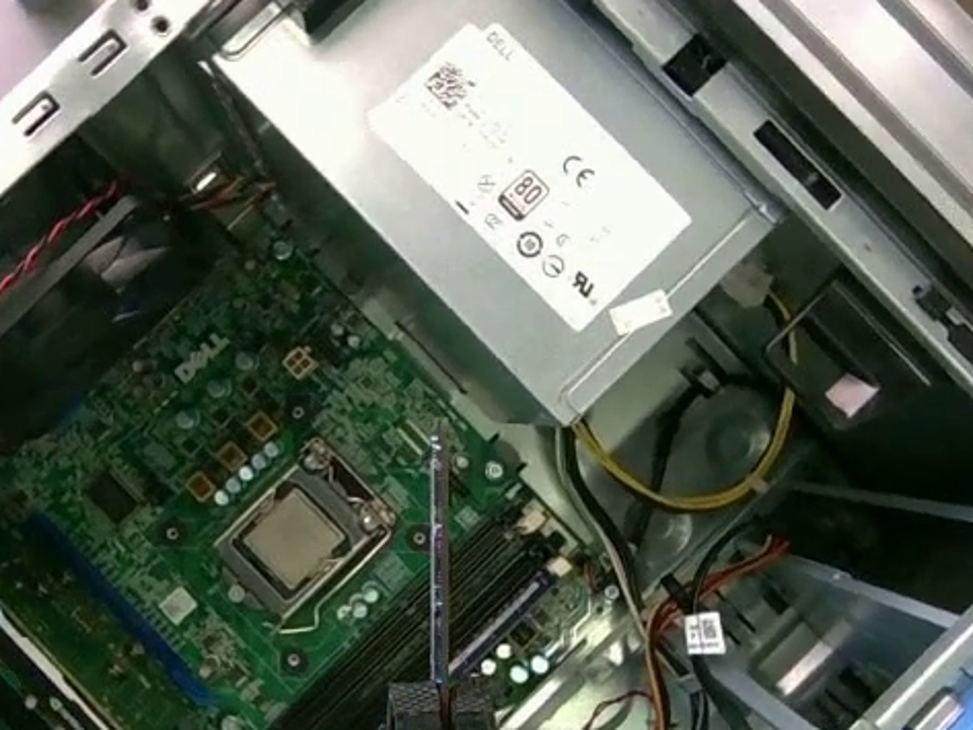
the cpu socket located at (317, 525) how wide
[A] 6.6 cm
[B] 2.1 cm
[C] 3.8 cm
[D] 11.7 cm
A

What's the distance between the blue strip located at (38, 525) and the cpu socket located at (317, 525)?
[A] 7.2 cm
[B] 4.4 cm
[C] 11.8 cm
C

